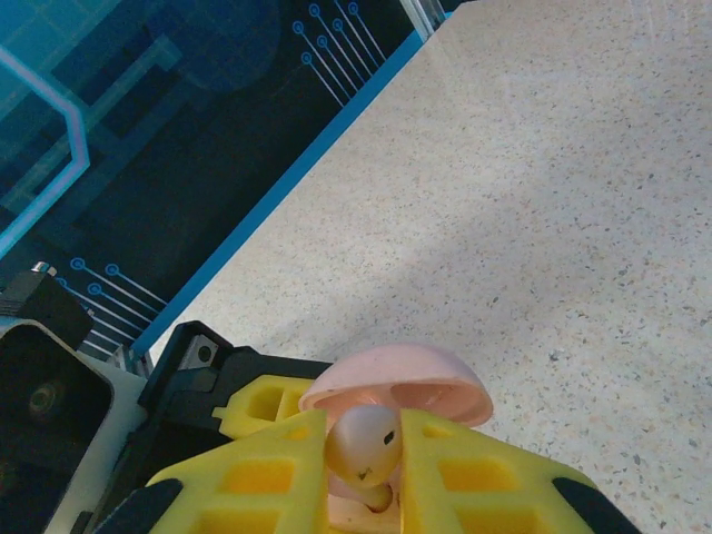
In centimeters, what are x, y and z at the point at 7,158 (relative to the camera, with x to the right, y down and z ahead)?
(-42.6, -13.8, 52.4)

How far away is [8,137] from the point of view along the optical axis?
1.701ft

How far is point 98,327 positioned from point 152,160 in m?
0.262

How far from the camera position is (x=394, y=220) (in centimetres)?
45.7

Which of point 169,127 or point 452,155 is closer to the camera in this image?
point 452,155

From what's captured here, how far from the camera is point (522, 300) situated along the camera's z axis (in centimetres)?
31.6

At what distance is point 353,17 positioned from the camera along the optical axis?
27.14 inches

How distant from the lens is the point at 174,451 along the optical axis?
13.3 cm

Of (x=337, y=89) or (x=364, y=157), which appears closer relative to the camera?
(x=364, y=157)

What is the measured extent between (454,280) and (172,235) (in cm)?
47.0

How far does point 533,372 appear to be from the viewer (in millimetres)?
281

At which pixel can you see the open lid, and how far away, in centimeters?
(395, 379), 9.6 centimeters

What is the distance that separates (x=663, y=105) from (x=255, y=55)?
0.522 metres

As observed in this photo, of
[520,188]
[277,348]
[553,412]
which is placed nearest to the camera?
[553,412]

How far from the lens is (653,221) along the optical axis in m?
0.292

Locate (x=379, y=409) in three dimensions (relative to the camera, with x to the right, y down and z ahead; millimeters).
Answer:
(5, 28, 89)

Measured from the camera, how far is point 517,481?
63 mm

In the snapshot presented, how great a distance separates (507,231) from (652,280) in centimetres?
11.5
